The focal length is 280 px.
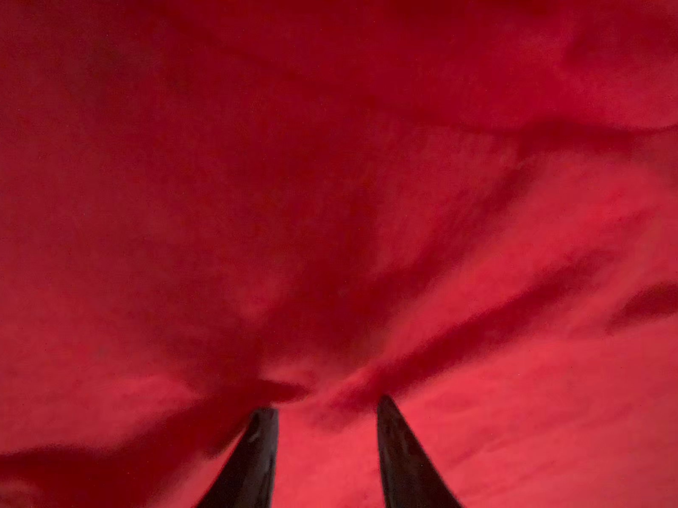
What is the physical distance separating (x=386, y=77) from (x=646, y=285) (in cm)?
12.7

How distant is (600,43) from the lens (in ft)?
0.235

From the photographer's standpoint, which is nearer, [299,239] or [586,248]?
[299,239]

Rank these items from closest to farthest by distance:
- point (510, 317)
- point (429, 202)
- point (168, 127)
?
point (168, 127) → point (429, 202) → point (510, 317)

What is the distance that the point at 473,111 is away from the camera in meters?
0.072

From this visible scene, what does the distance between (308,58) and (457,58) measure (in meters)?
0.035

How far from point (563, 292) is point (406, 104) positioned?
0.087m

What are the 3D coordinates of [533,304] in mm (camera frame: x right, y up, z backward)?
(69, -17, -104)

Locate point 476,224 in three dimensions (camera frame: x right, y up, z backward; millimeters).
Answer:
(41, 8, -86)

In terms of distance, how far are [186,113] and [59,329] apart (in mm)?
62

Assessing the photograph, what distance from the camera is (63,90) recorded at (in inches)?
2.09

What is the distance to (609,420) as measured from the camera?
0.498 ft

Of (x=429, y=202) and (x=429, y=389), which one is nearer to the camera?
(x=429, y=202)

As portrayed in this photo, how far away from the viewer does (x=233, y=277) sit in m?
0.077

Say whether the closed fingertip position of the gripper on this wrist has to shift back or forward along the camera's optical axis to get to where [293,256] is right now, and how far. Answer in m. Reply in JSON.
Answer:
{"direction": "back", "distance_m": 0.017}

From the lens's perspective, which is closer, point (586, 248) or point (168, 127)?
point (168, 127)

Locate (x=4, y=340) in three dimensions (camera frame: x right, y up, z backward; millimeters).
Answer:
(-85, -20, -69)

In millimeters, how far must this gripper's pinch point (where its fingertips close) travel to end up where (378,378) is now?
21

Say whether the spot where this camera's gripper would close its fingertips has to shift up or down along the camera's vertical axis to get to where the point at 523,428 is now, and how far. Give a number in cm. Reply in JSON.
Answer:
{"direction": "down", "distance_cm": 2.8}

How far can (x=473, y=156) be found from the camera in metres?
0.077

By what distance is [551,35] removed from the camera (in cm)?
6.9

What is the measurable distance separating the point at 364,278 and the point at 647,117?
0.091 m

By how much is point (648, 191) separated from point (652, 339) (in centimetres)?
7.4

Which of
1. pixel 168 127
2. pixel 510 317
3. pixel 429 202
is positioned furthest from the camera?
pixel 510 317

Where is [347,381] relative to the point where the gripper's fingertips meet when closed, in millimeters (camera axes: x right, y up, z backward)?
(7, 7, -6)

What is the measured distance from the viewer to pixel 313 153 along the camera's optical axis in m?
0.068

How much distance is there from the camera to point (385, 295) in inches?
3.52
